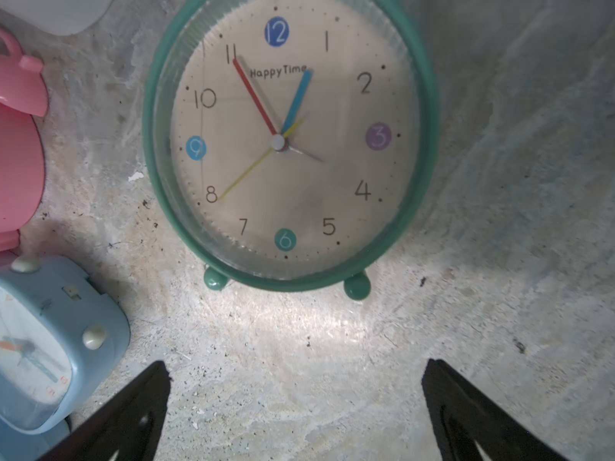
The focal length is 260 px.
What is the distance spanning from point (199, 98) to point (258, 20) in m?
0.042

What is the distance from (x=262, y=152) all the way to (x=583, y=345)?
0.635 feet

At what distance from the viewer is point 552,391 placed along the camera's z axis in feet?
0.504

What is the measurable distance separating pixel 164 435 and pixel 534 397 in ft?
0.817

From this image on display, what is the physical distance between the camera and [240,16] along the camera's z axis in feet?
0.377

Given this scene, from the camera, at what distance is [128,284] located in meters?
0.173

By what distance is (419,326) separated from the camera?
15.6 cm

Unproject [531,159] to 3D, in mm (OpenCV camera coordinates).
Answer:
(110, -33, 135)

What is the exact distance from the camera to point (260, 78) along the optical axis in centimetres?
12.0

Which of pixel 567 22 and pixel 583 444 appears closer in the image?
pixel 567 22

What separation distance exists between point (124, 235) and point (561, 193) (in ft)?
0.821

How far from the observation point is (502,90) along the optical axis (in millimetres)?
131

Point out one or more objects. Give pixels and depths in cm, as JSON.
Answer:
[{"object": "teal alarm clock", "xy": [288, 139], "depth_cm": 12.3}]

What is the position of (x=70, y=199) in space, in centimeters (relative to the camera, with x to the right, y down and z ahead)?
(-16.0, -2.0, 16.4)

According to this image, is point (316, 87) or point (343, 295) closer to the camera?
point (316, 87)

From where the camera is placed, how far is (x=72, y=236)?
0.169m

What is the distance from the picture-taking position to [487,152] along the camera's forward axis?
0.447ft
